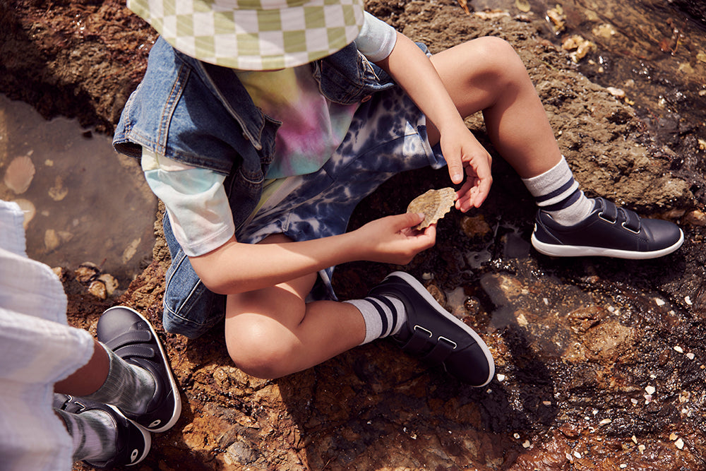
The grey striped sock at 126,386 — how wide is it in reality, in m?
0.057
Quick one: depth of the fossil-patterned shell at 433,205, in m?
0.744
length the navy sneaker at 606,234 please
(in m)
0.210
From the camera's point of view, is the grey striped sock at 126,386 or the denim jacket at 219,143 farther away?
grey striped sock
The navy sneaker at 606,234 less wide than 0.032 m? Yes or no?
no
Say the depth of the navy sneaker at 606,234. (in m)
0.842
